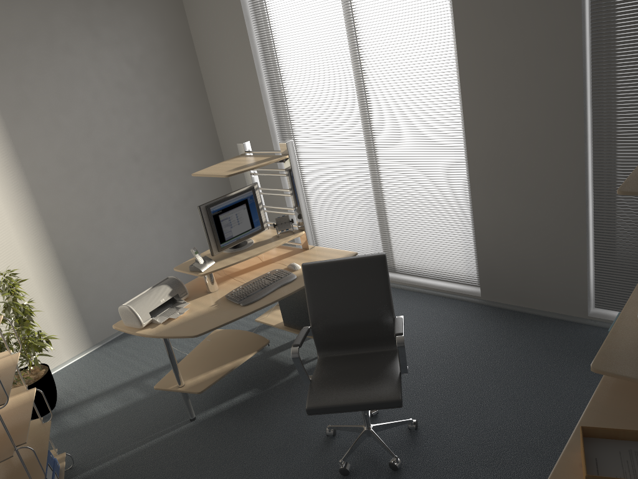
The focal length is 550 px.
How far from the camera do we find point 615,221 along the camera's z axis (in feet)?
11.7

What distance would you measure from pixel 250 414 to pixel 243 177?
9.13ft

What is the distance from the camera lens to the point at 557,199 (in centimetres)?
368

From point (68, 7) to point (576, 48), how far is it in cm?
386

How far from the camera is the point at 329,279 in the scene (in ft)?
10.3

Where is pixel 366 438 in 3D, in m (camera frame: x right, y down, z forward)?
(0.28, 1.17, 3.26)

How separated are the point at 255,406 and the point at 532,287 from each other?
7.13ft

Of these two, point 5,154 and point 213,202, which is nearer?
point 213,202

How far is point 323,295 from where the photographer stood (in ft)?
10.3

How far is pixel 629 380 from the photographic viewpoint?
2.02m

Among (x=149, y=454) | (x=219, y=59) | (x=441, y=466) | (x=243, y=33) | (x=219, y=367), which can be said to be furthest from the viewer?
(x=219, y=59)

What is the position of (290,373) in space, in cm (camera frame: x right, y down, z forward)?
(-21, 97, 403)

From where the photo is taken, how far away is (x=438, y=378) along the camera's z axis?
364 centimetres

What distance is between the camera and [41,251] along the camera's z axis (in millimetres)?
4555

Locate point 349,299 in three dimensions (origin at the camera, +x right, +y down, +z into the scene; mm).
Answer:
(174, 339, 3116)

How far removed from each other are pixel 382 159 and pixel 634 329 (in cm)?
264

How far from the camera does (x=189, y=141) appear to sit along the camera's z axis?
5509mm

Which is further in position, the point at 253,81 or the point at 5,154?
the point at 253,81

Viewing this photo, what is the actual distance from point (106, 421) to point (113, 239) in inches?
68.0

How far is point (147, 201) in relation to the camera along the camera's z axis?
5235 mm

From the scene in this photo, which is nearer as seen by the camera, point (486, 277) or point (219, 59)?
point (486, 277)

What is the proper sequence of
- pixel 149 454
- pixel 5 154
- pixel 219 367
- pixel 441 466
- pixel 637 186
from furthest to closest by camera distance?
pixel 5 154, pixel 219 367, pixel 149 454, pixel 441 466, pixel 637 186

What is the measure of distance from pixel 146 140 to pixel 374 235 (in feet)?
7.53
